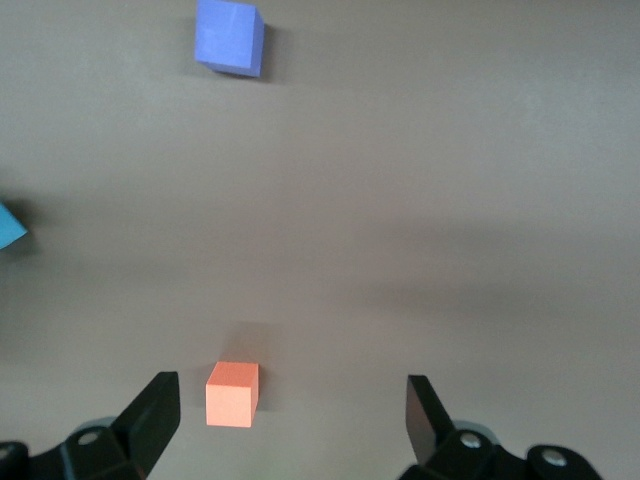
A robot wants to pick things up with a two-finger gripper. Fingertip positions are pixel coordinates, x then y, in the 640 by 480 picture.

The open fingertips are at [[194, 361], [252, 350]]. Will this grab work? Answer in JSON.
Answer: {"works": false, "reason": "misses"}

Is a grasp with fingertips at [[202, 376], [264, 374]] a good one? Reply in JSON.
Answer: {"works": true}

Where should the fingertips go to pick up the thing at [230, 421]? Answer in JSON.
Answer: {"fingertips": [[204, 384], [262, 393]]}

